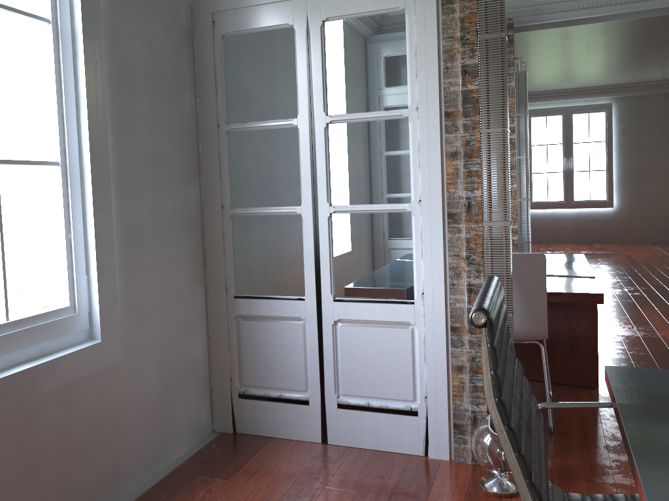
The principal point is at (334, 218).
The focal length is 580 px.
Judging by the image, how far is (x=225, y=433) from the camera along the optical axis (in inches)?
120

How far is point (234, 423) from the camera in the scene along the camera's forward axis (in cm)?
304

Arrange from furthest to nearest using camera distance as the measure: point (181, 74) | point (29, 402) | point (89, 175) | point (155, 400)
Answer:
point (181, 74) → point (155, 400) → point (89, 175) → point (29, 402)

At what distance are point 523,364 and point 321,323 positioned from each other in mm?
1581

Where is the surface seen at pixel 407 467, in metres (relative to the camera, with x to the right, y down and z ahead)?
(0.33, 1.12, 2.60)

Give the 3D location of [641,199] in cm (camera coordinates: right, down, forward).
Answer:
(582, -36, 1094)

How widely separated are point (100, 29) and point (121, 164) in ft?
1.82

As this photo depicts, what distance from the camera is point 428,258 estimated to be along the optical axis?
2621 mm

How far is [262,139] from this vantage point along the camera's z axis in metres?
2.90

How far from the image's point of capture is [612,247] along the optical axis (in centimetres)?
1043

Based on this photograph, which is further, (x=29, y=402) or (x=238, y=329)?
(x=238, y=329)

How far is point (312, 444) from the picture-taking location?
287 cm

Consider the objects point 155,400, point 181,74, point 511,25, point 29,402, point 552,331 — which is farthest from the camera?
point 511,25

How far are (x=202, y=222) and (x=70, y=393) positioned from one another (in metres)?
1.11

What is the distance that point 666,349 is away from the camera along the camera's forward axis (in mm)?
4197

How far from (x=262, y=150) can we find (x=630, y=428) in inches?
82.7

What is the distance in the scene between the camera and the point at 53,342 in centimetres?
222

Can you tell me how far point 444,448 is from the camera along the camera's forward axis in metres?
2.65

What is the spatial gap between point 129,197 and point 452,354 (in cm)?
159

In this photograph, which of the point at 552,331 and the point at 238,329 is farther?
the point at 552,331

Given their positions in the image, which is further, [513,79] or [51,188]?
[513,79]

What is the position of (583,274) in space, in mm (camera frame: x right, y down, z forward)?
(1581, 356, 3670)

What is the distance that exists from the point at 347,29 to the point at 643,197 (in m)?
10.1
